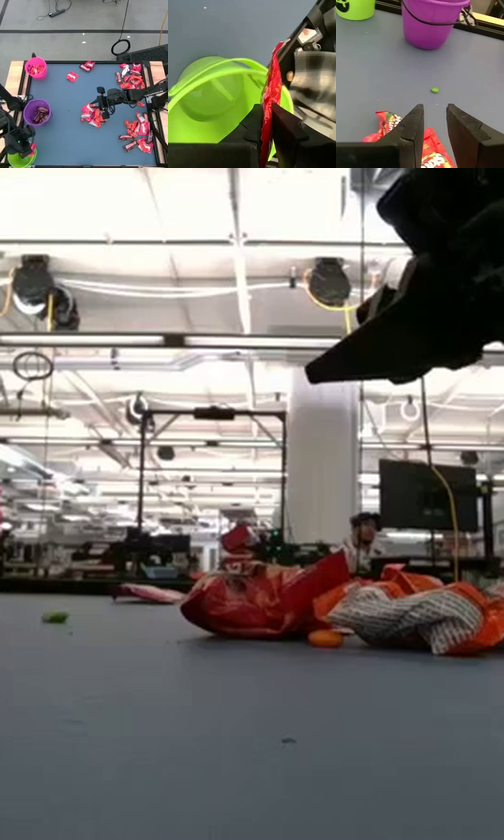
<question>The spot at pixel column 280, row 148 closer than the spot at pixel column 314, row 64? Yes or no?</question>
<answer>yes</answer>
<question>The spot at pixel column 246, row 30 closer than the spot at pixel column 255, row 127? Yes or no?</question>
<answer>no</answer>
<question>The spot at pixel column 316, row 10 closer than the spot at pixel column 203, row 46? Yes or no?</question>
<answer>no</answer>
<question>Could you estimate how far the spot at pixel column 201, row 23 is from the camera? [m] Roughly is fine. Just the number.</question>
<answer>0.21</answer>
